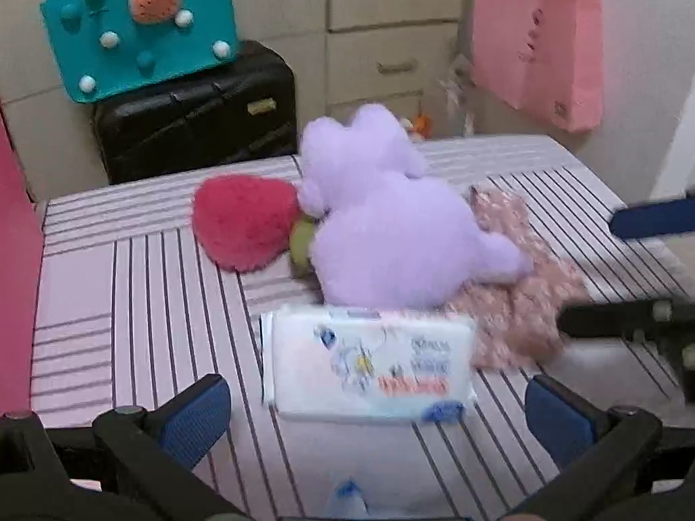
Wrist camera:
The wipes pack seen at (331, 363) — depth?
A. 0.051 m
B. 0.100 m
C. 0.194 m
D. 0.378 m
C
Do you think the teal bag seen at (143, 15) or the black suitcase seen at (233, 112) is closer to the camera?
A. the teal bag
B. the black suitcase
A
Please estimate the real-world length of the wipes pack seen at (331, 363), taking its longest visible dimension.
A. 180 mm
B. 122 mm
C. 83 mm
C
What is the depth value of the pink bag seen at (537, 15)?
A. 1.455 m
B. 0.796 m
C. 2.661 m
B
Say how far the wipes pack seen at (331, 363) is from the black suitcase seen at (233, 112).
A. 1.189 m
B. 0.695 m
B
